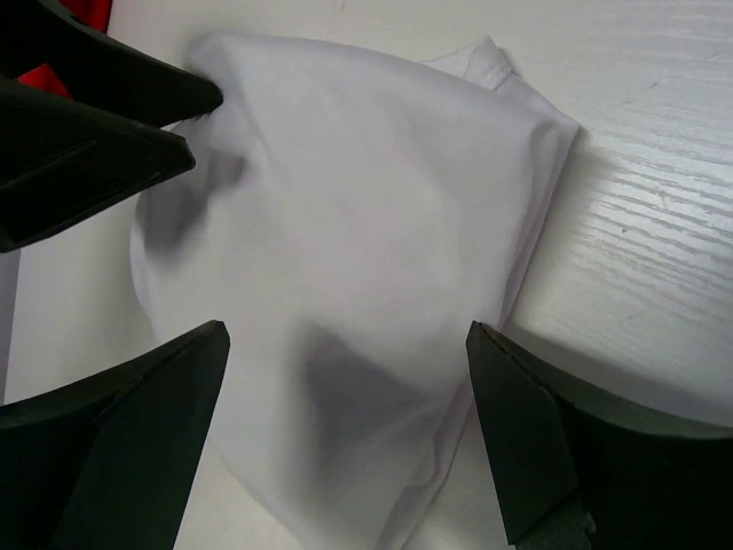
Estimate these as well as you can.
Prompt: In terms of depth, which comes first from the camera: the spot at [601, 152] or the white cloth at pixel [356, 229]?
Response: The spot at [601, 152].

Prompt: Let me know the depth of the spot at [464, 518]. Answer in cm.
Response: ~17cm.

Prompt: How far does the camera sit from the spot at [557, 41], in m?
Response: ~0.15m.

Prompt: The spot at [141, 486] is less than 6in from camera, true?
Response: Yes.

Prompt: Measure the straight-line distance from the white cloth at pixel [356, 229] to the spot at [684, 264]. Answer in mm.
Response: ~111mm.

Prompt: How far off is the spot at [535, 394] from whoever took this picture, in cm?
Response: ~9cm.

